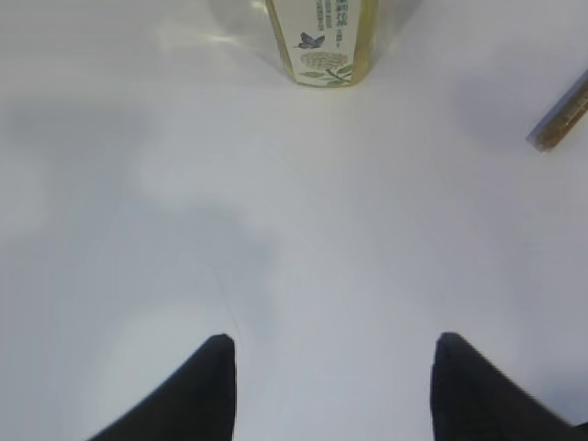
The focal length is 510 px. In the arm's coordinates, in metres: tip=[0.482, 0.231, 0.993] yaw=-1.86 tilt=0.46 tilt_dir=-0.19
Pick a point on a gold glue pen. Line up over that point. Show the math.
Gold glue pen: at (556, 130)
Going straight down, the gripper lands at: (342, 310)
Error right in the picture ≈ 0.140 m
Error up in the picture ≈ 0.121 m
Picture right, in the arm's axes = (cos(yaw), sin(yaw)) = (cos(-1.86), sin(-1.86)) = (-0.285, -0.958)
Picture up, in the arm's axes = (-sin(yaw), cos(yaw)) = (0.958, -0.285)
Move = error right × picture right + error up × picture up = 0.140 × (-0.285, -0.958) + 0.121 × (0.958, -0.285) = (0.076, -0.169) m
Target = tip + move = (0.482, 0.231) + (0.076, -0.169) = (0.558, 0.062) m
Length of the move = √(0.076² + (-0.169)²) = 0.185 m
Lined up before the move (within 0.02 m)? 0.185 ≥ 0.02, so no
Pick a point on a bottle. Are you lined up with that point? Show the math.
Bottle: at (324, 36)
Going straight down, the gripper lands at: (342, 310)
Error right in the picture ≈ -0.011 m
Error up in the picture ≈ 0.152 m
Picture right, in the arm's axes = (cos(yaw), sin(yaw)) = (cos(-1.86), sin(-1.86)) = (-0.285, -0.958)
Picture up, in the arm's axes = (-sin(yaw), cos(yaw)) = (0.958, -0.285)
Move = error right × picture right + error up × picture up = -0.011 × (-0.285, -0.958) + 0.152 × (0.958, -0.285) = (0.149, -0.033) m
Target = tip + move = (0.482, 0.231) + (0.149, -0.033) = (0.631, 0.198) m
Length of the move = √(0.149² + (-0.033)²) = 0.153 m
Lined up (within 0.02 m)? 0.153 ≥ 0.02, so no
